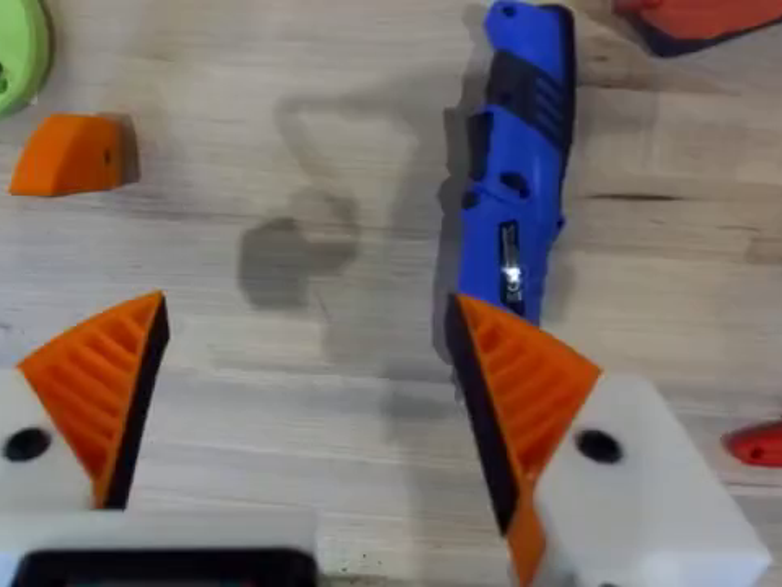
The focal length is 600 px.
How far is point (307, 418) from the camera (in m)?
0.381
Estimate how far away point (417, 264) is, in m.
0.356
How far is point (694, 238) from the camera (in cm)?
34.5
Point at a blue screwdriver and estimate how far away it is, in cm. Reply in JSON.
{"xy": [525, 163], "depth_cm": 30.2}
